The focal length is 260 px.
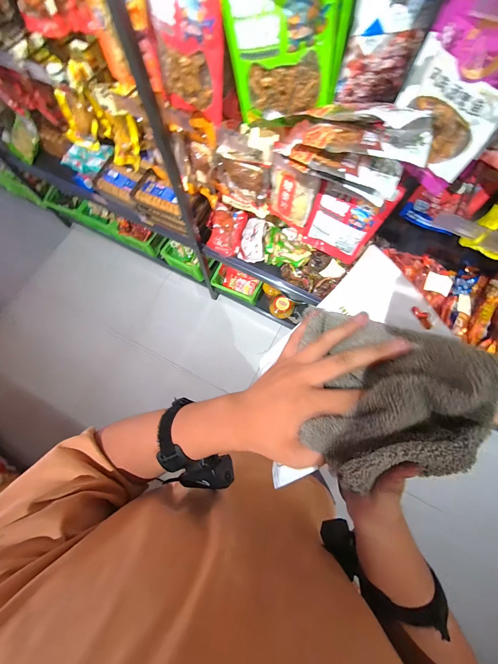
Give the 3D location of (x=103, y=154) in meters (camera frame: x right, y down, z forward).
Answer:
(-0.662, -0.807, 1.196)

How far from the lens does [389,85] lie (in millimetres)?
592

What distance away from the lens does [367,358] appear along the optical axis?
0.711 feet

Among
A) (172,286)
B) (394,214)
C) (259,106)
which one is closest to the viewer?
(259,106)

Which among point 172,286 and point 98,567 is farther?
point 172,286

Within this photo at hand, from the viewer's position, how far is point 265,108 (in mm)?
585

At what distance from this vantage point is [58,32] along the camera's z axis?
67.0cm

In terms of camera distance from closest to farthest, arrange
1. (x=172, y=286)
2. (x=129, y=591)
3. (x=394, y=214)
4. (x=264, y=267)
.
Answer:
(x=129, y=591), (x=394, y=214), (x=264, y=267), (x=172, y=286)

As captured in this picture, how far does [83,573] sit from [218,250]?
1.110 meters

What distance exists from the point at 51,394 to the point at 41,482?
1989 millimetres

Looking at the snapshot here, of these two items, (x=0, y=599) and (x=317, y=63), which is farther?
(x=317, y=63)

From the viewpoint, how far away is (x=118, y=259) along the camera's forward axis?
2.147 metres

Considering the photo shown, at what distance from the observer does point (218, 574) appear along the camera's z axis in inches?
8.35

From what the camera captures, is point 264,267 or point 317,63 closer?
point 317,63

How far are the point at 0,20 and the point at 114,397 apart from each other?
1909 mm

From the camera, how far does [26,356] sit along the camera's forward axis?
74.02 inches

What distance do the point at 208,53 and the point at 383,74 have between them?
374 mm

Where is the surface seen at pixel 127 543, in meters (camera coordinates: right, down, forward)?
(-0.103, 0.180, 0.224)

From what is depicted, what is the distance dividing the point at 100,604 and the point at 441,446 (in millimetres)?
250

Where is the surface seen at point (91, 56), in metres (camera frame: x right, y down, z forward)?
(-0.477, -0.832, 0.796)

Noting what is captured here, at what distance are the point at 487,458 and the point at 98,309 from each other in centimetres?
300.5

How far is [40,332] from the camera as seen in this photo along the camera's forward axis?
1.968 metres

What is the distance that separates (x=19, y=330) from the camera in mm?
1899
